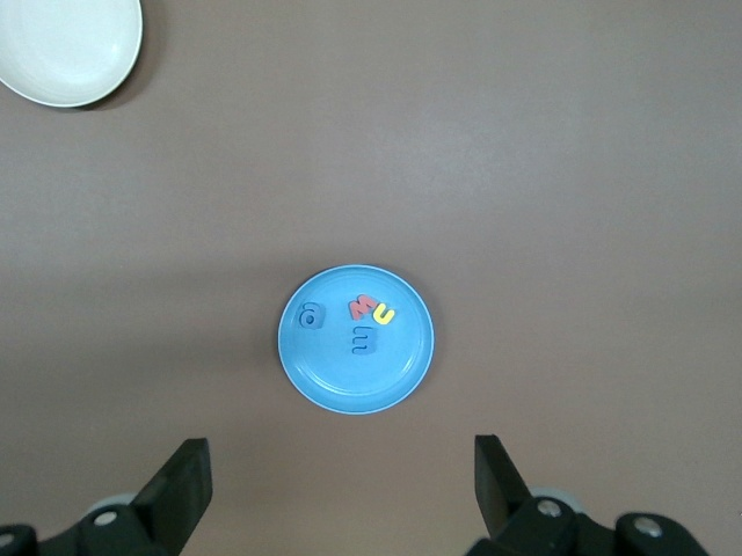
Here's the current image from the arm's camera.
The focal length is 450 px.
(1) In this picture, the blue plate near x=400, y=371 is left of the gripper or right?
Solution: I'm going with right.
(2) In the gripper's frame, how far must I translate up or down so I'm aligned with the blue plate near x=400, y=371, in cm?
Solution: Move the gripper 10.9 centimeters down.
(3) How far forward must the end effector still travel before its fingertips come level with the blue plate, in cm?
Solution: 41.7 centimeters from the fingertips.
